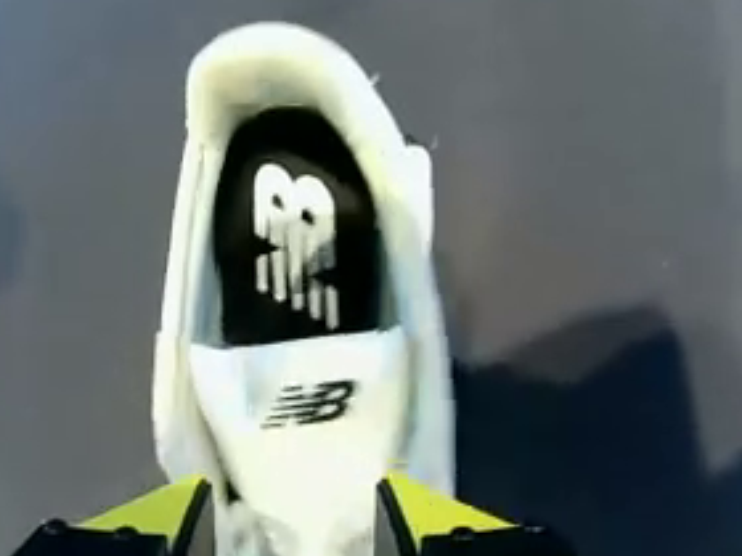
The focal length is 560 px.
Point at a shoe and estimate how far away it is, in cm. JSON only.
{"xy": [298, 345], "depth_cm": 13.6}
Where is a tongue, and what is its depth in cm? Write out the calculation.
Location: (306, 417)
Endpoints: (219, 445), (401, 431)
Apparent size = sqrt((401 - 219)**2 + (445 - 431)**2) = 183 px
Actual size ~ 4.8 cm
Distance from the camera = focal length * actual size / apparent size = 560 * 4.8 / 183 = 14.7 cm
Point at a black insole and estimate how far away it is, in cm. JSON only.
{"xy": [292, 199], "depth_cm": 20.4}
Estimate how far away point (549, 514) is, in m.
0.22
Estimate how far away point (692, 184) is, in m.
0.22
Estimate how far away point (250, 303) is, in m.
0.20
